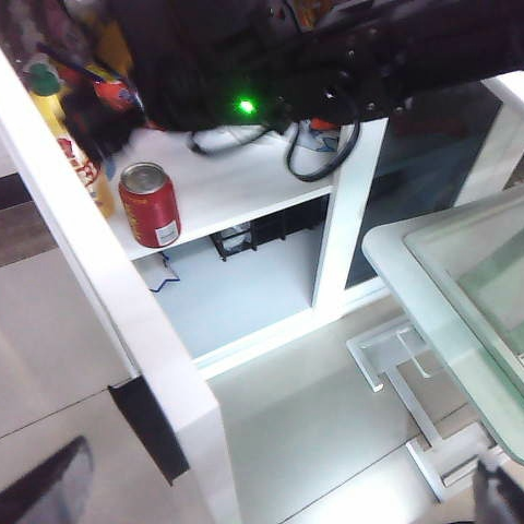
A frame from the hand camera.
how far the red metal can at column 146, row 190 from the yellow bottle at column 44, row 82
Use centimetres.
~16 cm
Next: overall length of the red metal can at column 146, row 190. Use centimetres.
~12 cm
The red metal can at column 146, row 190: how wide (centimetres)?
~7 cm
